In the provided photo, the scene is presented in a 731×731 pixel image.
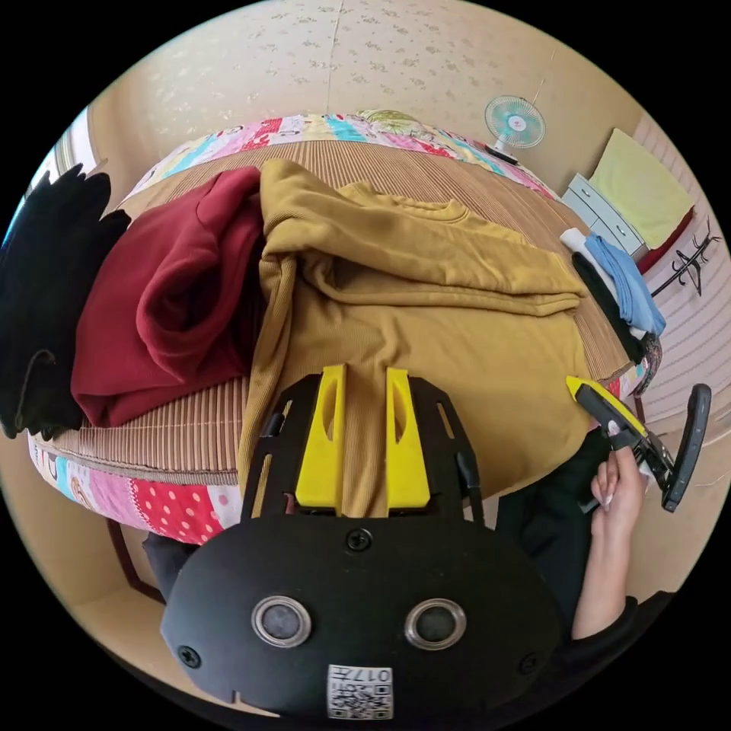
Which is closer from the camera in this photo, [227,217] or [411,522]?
[411,522]

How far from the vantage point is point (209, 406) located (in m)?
0.183

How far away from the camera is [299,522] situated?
0.051 metres

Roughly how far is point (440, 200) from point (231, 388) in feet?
1.849

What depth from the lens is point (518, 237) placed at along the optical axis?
320 mm

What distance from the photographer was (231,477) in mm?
164

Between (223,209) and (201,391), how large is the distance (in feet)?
0.603

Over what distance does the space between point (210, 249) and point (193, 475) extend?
205 mm

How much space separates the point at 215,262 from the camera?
0.387ft

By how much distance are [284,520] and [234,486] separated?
0.165 metres

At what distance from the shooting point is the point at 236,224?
5.98 inches

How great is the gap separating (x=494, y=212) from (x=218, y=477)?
77.9cm

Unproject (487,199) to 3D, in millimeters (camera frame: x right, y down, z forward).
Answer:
(355, -520, 457)

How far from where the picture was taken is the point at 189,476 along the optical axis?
15.3 cm

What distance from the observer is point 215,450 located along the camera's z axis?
16.9 centimetres

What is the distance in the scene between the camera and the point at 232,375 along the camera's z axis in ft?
0.586

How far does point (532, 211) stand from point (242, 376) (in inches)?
40.01

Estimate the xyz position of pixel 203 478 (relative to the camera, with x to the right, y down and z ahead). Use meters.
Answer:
(-0.164, 0.104, 0.157)

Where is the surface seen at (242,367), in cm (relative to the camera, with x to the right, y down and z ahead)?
(-11.6, -0.5, 17.5)
